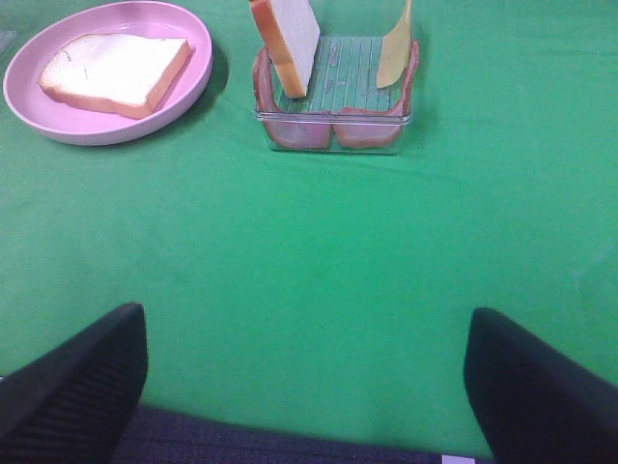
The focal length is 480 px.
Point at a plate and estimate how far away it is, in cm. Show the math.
Location: (63, 123)
Edge pixels: (6, 100), (211, 48)
Apparent size = sqrt((211 - 6)**2 + (100 - 48)**2) = 211 px
True size ~ 20.1 cm
Distance = focal length * true size / apparent size = 480 * 20.1 / 211 = 45.7 cm
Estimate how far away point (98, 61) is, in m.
0.495
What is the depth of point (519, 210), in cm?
38.5
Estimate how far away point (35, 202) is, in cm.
42.8
